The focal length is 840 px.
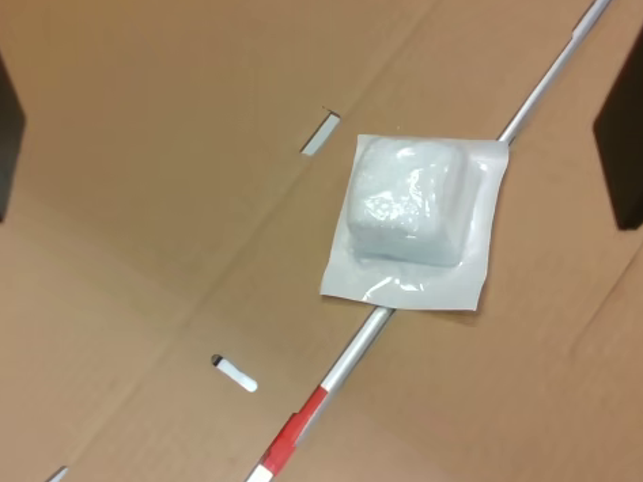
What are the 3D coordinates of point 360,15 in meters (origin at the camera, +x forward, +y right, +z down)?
(0.464, 0.022, -0.125)

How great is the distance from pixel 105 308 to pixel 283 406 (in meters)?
0.11

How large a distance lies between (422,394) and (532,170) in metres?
0.12

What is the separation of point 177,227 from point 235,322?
0.218ft

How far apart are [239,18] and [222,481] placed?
26.4 cm

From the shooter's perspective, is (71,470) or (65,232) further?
(65,232)

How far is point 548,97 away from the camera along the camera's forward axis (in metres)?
0.41

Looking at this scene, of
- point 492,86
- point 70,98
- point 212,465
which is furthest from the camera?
point 70,98

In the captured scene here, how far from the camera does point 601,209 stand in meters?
0.38

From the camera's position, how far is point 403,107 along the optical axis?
42.9cm

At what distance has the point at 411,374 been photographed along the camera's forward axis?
0.37m

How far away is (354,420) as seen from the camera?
36.4cm

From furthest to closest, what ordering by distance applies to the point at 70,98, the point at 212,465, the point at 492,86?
1. the point at 70,98
2. the point at 492,86
3. the point at 212,465

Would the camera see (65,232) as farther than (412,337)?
Yes

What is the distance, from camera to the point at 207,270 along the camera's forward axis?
0.42 metres

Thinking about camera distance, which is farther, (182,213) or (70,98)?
(70,98)

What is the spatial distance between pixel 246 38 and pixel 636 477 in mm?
302

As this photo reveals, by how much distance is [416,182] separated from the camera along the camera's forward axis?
0.37m

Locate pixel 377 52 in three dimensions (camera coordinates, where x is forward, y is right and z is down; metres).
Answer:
(0.449, 0.030, -0.101)

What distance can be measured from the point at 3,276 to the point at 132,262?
76 millimetres

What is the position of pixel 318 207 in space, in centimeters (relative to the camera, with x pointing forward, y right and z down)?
(41.6, -0.1, -1.7)

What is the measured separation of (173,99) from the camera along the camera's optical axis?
1.550 feet

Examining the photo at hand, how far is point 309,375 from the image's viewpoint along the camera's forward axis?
378 mm
